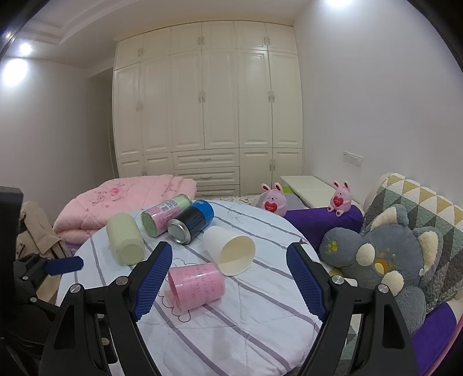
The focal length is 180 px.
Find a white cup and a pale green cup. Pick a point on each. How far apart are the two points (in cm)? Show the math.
White cup: pixel (231, 250), depth ≈ 27.6 cm
Pale green cup: pixel (124, 243), depth ≈ 28.1 cm
Offset across the image ≈ 19.5 cm
Depth offset = 28.1 - 27.6 = 0.5 cm
Straight-line distance = √(offset across the image² + depth offset²) = √(19.5² + 0.5²) = 19.5 cm
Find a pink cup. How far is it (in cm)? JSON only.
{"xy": [197, 282], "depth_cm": 21.0}
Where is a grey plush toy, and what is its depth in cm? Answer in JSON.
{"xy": [376, 257], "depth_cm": 45.9}
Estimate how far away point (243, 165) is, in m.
2.096
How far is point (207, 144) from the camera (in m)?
1.993
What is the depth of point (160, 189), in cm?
129.6
